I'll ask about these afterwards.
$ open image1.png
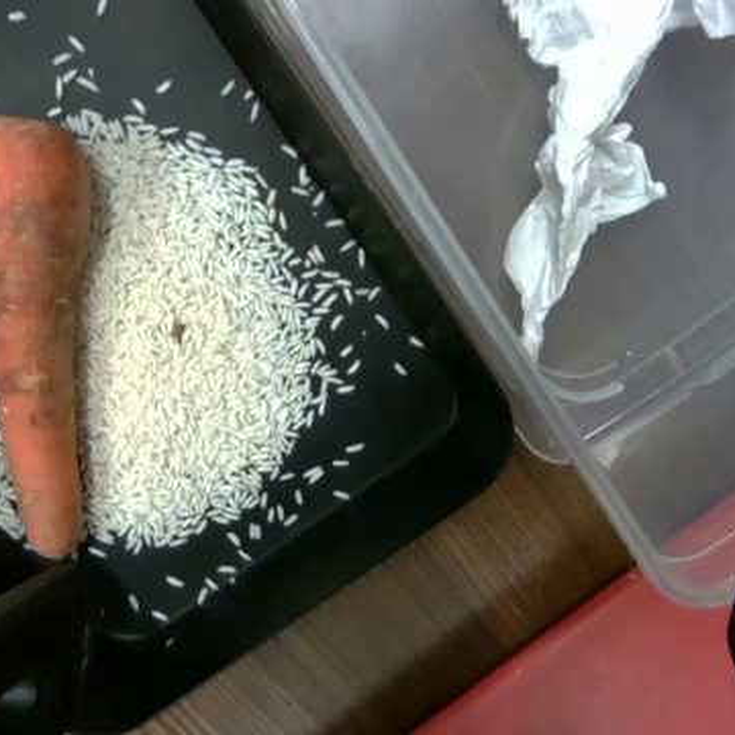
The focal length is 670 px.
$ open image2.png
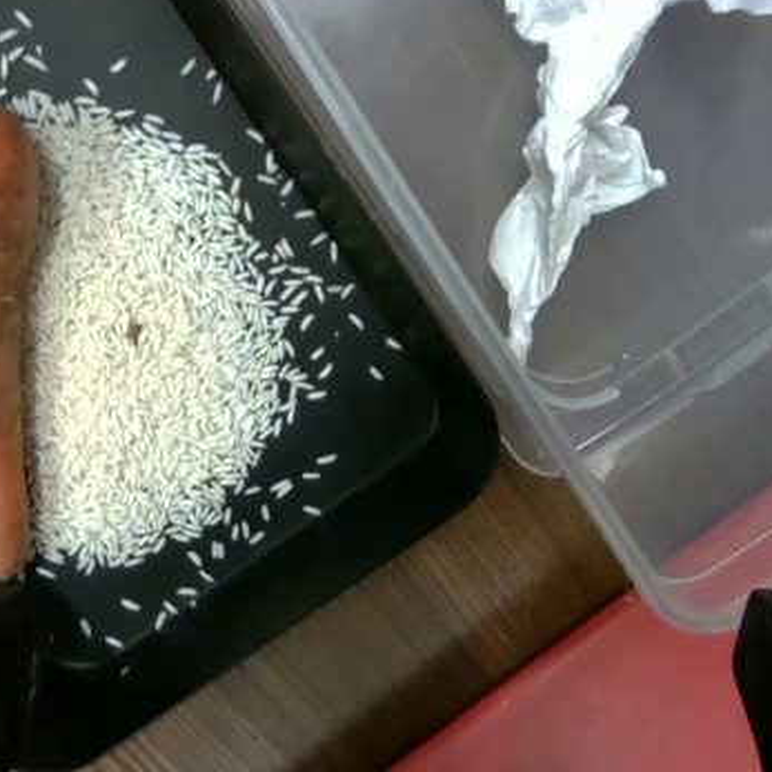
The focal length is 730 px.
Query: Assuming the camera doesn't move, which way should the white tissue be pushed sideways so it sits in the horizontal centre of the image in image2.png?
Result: left
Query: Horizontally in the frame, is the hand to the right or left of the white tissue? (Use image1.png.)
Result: left
